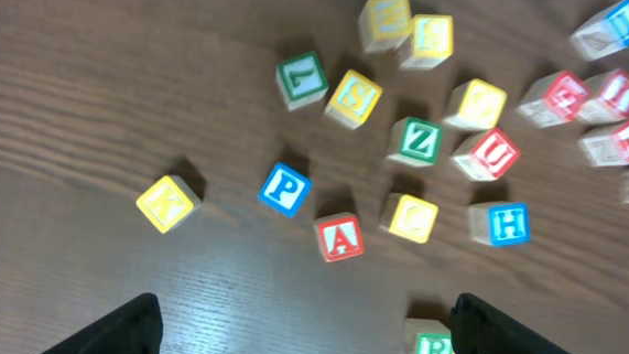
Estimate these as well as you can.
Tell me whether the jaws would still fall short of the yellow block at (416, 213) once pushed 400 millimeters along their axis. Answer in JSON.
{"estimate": false}
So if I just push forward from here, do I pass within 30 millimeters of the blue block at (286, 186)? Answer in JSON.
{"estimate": false}
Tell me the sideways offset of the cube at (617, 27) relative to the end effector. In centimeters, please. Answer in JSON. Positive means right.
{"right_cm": 24.6}
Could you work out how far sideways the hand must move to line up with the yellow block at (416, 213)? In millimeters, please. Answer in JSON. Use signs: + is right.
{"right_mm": 85}
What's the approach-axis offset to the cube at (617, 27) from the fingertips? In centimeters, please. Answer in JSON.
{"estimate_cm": 23.5}
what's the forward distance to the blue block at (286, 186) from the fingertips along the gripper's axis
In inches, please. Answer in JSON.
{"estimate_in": 6.4}
